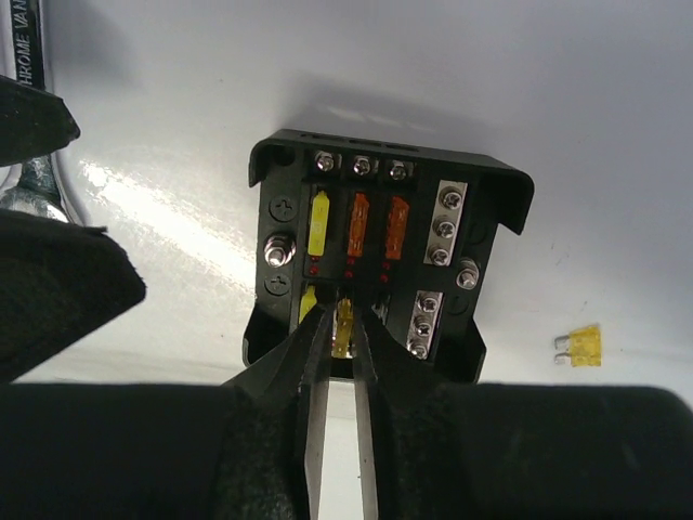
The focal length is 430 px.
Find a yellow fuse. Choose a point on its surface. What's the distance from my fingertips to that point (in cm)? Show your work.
Where the fingertips would meet: pixel (333, 314), depth: about 14.9 cm
Yellow fuse: pixel (321, 203), depth: about 13.4 cm
Ahead = object depth - fingertip depth = 13.4 - 14.9 = -1.5 cm
Right of the fingertips: about -0.3 cm
Down from the fingertips: about -3.7 cm
Total distance = sqrt(ahead^2 + right^2 + down^2) = sqrt((-1.5)^2 + (-0.3)^2 + (-3.7)^2) = 4.0 cm
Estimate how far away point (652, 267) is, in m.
0.18
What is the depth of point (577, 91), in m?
0.15
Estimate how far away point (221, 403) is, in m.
0.04
